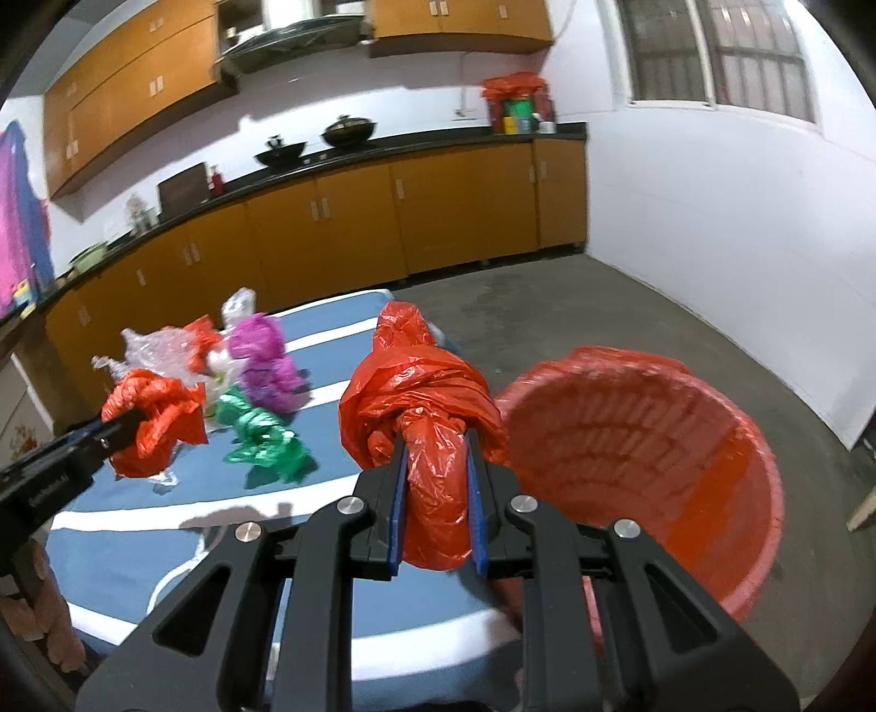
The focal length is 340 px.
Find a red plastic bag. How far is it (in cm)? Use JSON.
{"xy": [411, 389], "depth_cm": 12.4}
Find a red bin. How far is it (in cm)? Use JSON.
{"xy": [612, 434], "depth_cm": 33.7}
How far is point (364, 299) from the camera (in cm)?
53.2
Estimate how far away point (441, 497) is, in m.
0.096
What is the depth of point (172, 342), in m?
0.283
